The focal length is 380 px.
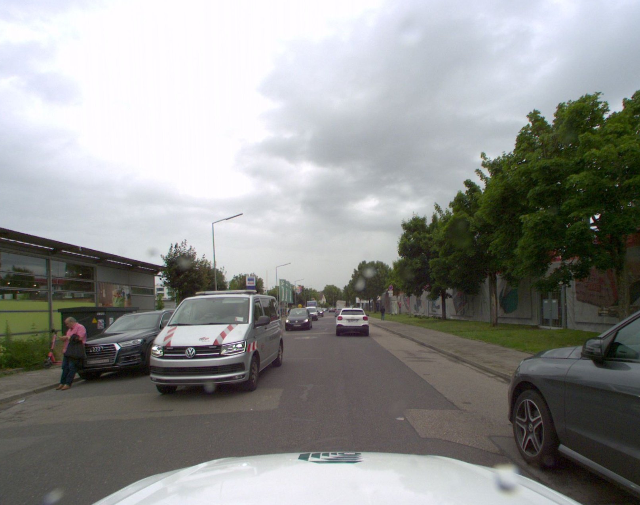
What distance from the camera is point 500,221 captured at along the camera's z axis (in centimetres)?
1528

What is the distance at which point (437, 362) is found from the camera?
34.4 ft

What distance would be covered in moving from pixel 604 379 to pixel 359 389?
4.80 metres

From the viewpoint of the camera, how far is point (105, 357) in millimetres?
9166

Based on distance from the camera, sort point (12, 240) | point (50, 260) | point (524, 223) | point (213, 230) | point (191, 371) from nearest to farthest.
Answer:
point (191, 371), point (524, 223), point (12, 240), point (50, 260), point (213, 230)

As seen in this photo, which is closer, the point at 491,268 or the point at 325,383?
the point at 325,383

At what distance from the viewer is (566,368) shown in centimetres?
306

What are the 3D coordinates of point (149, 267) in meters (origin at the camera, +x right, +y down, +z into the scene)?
(-12.42, 1.18, 28.41)

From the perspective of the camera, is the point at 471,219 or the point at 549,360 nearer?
the point at 549,360

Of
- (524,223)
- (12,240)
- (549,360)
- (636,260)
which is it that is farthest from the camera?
(12,240)

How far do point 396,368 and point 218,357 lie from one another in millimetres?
4687

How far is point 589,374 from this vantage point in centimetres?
281

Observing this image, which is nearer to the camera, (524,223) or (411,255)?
(524,223)

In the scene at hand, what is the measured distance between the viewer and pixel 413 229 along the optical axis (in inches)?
1282

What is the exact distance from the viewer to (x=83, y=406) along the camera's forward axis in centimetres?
649

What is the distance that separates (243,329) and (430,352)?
7.95 m

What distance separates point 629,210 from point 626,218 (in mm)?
2761

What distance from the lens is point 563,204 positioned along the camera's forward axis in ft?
38.6

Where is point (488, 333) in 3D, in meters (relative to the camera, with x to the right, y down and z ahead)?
(7.61, 3.63, 16.83)

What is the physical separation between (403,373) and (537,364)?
5.27 metres

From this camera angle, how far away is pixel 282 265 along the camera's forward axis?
62.1 meters

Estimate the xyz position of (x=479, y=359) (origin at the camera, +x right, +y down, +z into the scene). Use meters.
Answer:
(4.53, 3.00, 10.48)

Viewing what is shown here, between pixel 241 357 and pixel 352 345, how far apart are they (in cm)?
852
